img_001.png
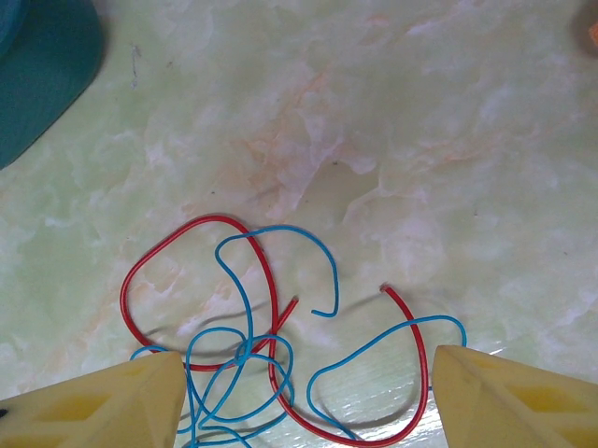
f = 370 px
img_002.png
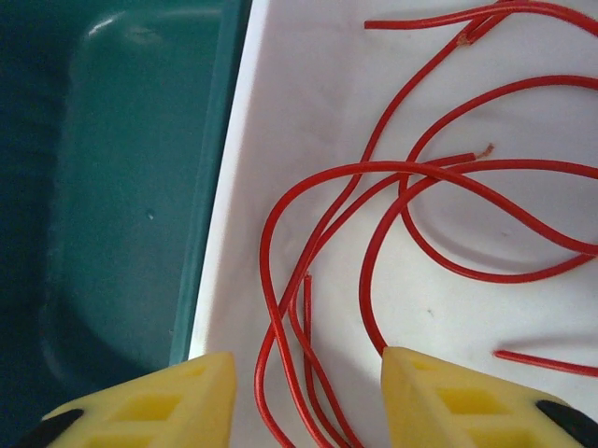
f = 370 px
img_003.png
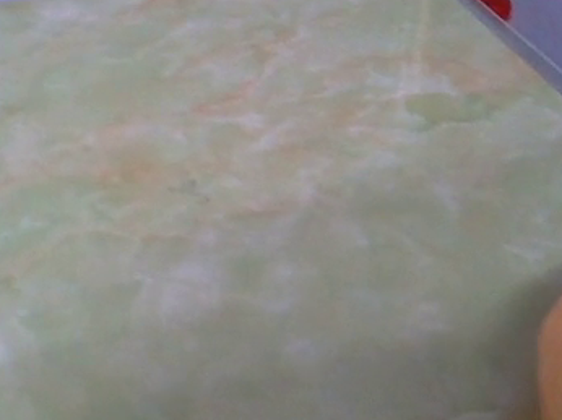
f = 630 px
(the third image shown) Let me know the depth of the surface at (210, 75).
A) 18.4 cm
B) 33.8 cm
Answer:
B
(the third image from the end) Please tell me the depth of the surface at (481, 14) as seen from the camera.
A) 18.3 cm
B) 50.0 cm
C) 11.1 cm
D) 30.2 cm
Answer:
A
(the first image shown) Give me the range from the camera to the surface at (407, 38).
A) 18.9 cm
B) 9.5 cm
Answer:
A
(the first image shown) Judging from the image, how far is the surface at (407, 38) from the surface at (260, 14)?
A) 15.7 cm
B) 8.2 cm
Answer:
B
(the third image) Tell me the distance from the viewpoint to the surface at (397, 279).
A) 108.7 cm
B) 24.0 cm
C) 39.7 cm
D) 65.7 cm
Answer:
B
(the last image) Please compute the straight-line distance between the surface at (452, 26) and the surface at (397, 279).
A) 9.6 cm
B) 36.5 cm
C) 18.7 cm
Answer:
C
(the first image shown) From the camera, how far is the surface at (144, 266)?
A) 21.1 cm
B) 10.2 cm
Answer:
A
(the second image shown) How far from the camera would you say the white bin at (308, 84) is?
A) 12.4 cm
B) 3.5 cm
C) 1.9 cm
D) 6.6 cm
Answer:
A
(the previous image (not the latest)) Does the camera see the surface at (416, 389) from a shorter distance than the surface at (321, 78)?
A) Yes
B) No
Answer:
A
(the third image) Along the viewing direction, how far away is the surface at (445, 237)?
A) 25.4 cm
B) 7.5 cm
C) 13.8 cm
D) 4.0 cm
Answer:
A
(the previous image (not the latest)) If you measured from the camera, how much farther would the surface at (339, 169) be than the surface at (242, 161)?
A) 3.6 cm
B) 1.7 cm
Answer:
A
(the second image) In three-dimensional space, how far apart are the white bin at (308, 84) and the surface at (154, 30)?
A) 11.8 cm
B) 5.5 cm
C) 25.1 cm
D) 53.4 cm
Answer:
A
